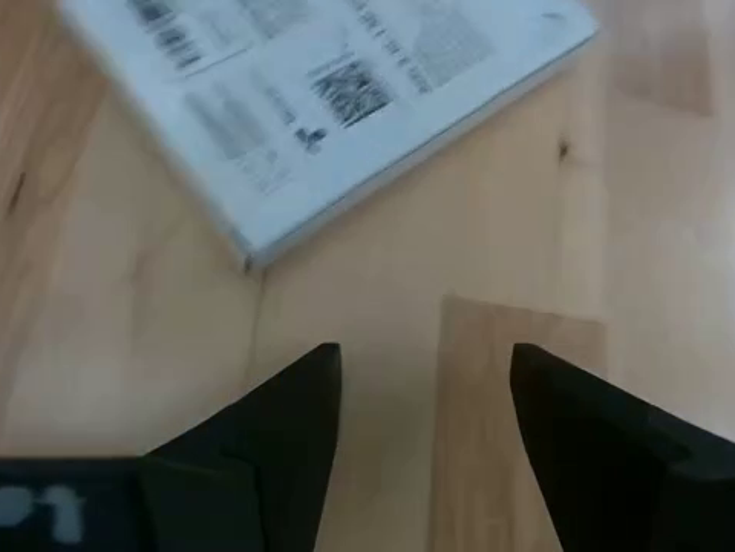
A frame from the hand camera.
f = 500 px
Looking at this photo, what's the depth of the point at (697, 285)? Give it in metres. approximately 0.141 metres
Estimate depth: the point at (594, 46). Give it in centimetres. approximately 15.7 centimetres
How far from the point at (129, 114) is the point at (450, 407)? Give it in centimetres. approximately 10.3 centimetres
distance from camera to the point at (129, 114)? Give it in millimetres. approximately 119 millimetres
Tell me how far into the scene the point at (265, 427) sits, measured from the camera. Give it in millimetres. approximately 68 millimetres
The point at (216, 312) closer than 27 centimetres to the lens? yes
